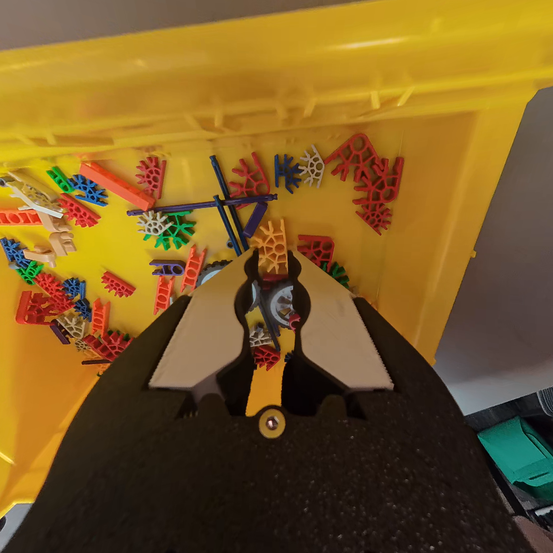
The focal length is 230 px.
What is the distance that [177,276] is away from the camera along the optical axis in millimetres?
167

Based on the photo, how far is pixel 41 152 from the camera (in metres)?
0.08

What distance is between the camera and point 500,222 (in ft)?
0.49

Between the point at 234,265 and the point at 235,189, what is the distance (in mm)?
51

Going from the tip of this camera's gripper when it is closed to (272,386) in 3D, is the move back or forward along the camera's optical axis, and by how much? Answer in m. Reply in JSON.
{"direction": "forward", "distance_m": 0.058}

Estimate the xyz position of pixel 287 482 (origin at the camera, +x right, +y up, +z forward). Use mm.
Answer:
(2, -39, 43)

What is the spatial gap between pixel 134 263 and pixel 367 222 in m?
0.16

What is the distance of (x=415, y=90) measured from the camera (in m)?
0.05

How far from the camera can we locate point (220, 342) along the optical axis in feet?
0.25

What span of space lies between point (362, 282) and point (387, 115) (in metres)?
0.11

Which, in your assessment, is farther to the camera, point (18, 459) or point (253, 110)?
point (18, 459)

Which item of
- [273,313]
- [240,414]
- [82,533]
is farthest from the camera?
[240,414]

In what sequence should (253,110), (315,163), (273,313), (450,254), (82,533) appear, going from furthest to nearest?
(273,313) → (315,163) → (450,254) → (253,110) → (82,533)

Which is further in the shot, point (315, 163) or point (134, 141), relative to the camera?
point (315, 163)

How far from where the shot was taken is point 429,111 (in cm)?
7.4

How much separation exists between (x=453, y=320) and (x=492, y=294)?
0.03 m

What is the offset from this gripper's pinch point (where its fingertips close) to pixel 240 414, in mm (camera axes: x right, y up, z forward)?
(-30, -129, 41)

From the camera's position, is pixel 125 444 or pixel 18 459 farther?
pixel 18 459

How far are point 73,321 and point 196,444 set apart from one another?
20.0cm

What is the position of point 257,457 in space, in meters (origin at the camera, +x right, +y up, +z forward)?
(-0.004, -0.036, 0.047)

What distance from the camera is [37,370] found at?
0.582 feet

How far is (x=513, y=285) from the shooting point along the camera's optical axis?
17.3 centimetres

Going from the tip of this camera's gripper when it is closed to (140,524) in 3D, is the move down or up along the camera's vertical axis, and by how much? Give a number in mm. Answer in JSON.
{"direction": "down", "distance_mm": 56}

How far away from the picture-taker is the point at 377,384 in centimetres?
6.4

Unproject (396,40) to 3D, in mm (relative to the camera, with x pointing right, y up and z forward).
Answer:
(21, 41, 41)

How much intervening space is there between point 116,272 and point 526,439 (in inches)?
87.26

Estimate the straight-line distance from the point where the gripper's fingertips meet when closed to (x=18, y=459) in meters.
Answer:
0.23
